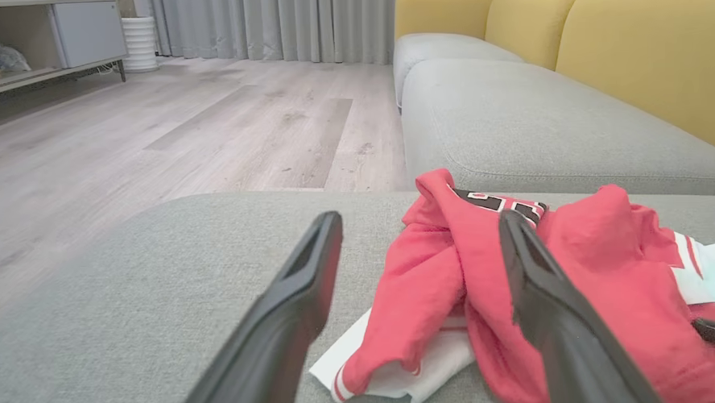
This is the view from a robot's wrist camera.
1. Distance of the point at x=196, y=259 relative to the point at x=117, y=385? Answer in meters. Reply in plain English.
Around 0.110 m, point to point.
2. The point at x=117, y=385 vs the point at x=278, y=162: is the first one nearer the camera?
Yes
3. Estimate the camera's range to the point at x=5, y=370. Answer in meters. Reply in plain English.
It's roughly 0.249 m from the lens.
4. What is the direct line distance between the point at x=278, y=162 and the point at x=12, y=157? Answer in meters. Reply in plain English.
Straight line: 0.957 m.
5. Could you tell me how far apart the point at x=159, y=346 and the point at x=318, y=194 really are? Answer in meters. Reply in plain English.
Straight line: 0.208 m.
6. Between the point at x=12, y=157 and the point at x=318, y=194, which is further from where the shot was taken? Reply in plain English.
I think the point at x=12, y=157.
